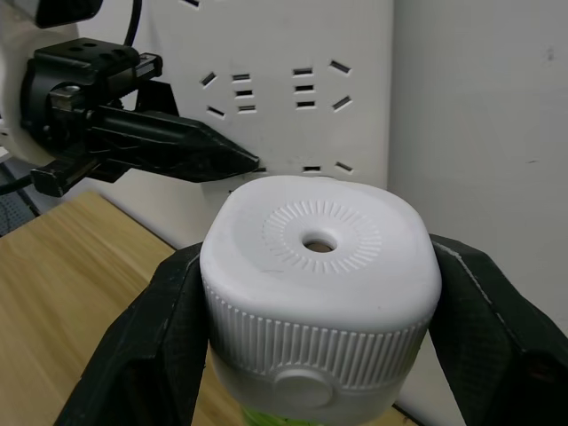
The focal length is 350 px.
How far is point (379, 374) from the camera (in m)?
0.074
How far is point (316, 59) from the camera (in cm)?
12.7
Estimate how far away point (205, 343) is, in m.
0.084
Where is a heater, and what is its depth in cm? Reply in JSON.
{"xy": [319, 284], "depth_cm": 7.2}
